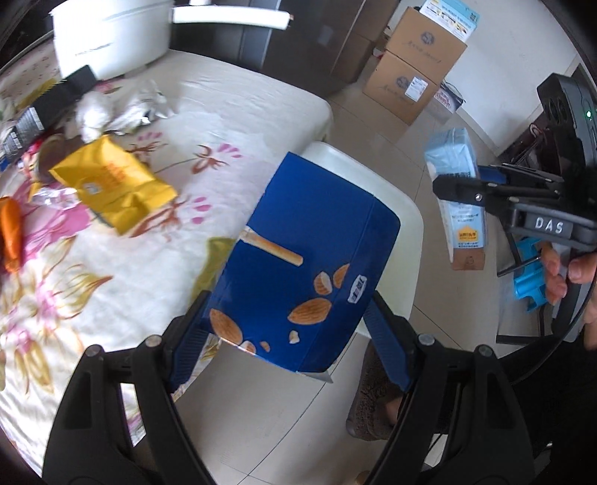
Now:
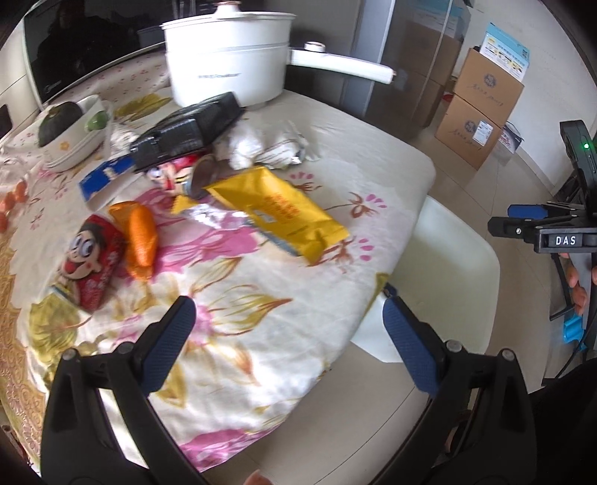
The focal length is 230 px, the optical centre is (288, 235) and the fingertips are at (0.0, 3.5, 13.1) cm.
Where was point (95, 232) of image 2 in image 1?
out of view
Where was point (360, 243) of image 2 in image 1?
[195, 202]
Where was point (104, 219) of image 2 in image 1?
out of view
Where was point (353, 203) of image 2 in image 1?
[199, 157]
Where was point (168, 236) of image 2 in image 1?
[29, 224]
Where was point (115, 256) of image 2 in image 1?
out of view
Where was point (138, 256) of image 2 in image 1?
[8, 248]
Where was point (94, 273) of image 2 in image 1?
out of view
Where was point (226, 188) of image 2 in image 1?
[66, 166]
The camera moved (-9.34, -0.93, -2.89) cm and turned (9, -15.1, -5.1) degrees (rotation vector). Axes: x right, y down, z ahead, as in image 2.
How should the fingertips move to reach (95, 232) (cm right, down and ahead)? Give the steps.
In image 1: out of view, so can't triangulate
Depth: about 14.7 cm
Right of the camera: about -16.8 cm
Down from the camera: about -0.2 cm
Offset = (right, down, depth) - fingertips = (-16.8, -0.2, 14.7) - (0.0, 3.5, 13.1) = (-16.8, -3.7, 1.6) cm
Would the fingertips close on that exact spot? no
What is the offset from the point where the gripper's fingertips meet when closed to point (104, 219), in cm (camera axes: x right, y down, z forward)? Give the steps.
In image 1: out of view, so can't triangulate
Depth: about 15.8 cm
Right of the camera: about -16.6 cm
Down from the camera: about -1.4 cm
Offset = (right, down, depth) - fingertips = (-16.6, -1.4, 15.8) - (0.0, 3.5, 13.1) = (-16.6, -4.9, 2.7) cm
Would the fingertips close on that exact spot? no
